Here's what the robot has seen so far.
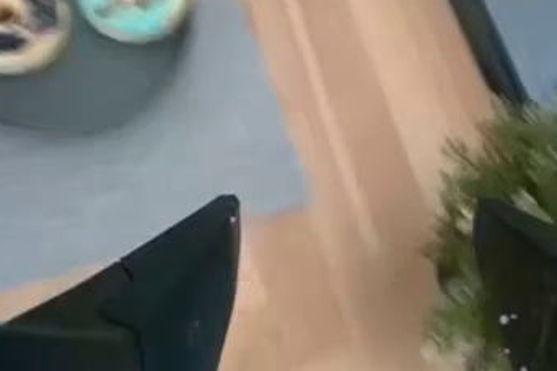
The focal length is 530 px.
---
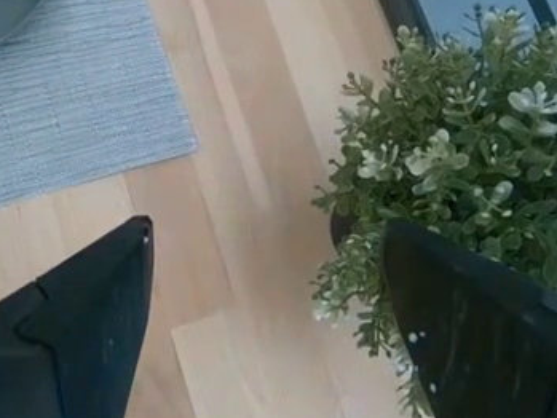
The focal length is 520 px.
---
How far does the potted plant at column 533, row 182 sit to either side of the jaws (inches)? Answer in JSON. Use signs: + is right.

{"right_in": 4.4}

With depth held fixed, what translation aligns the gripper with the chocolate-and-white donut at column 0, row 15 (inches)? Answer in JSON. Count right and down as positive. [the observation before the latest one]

{"right_in": -8.8, "down_in": -0.3}

